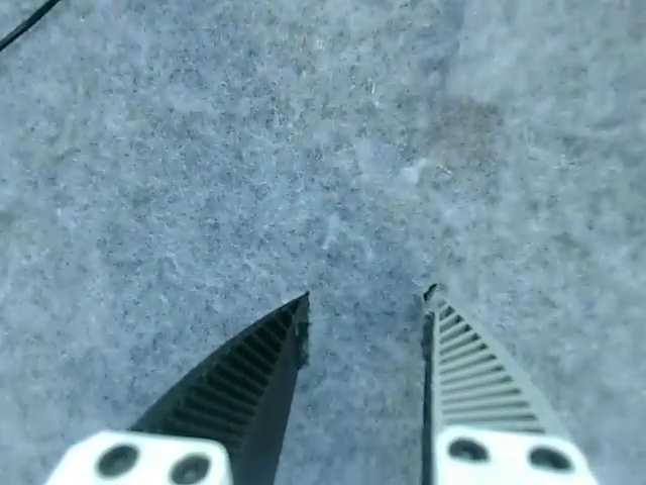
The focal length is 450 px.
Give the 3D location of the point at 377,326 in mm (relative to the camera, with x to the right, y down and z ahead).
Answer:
(16, 24, 129)

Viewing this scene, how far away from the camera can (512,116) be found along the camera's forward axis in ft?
0.409

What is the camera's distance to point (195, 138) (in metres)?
0.140

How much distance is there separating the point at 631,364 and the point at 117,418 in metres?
0.147

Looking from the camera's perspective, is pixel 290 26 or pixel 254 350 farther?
pixel 290 26

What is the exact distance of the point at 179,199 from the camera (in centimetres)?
14.1

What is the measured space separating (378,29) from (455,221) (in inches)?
2.34

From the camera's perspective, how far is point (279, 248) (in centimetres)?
13.5

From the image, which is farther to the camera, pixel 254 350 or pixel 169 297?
pixel 169 297

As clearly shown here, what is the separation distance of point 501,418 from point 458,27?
0.102 meters

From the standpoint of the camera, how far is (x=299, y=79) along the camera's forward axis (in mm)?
136

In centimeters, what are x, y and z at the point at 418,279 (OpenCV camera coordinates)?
(2.7, 1.1, 12.8)

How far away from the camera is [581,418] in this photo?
0.394 feet

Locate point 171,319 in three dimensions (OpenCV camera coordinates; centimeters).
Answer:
(-4.6, 2.4, 14.0)

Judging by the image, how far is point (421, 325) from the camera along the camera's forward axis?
0.127m

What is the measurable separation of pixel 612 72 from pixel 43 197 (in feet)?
0.564

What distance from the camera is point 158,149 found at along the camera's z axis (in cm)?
14.2

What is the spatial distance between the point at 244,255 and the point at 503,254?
0.073m

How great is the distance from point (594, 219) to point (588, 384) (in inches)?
1.70

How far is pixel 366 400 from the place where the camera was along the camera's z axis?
129mm
